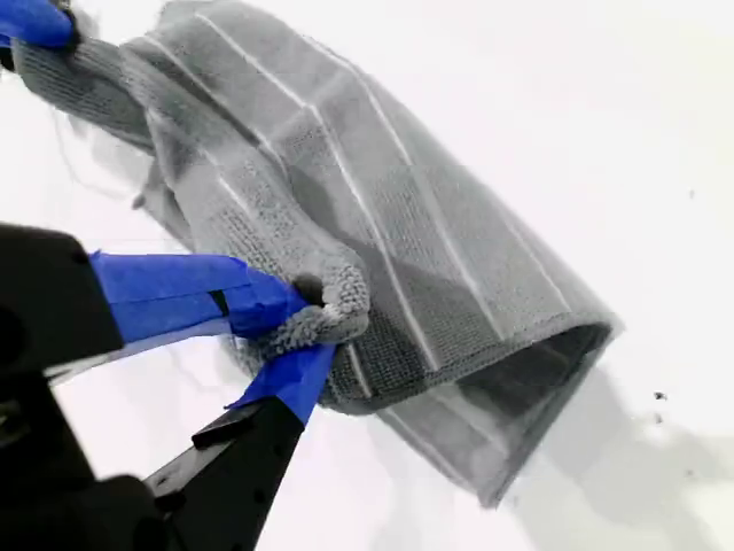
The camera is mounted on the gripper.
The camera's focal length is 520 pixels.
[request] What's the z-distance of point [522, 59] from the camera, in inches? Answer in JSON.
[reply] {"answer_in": 7.7}
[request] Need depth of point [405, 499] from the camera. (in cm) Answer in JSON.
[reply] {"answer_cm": 26.0}
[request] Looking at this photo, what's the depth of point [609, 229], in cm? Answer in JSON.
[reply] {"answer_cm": 18.7}
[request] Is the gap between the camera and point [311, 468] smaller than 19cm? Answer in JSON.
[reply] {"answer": false}
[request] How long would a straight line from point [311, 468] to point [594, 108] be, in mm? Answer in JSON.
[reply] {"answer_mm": 233}
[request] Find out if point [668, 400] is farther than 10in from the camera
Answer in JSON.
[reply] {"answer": false}
